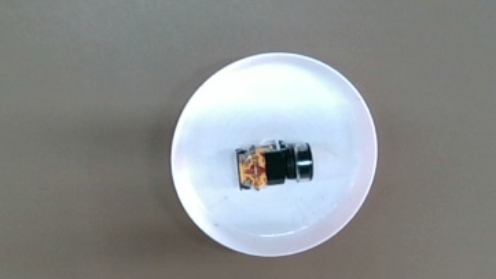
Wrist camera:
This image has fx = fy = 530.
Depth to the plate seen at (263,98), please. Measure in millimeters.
475 mm
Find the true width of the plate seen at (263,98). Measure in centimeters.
18.5 cm
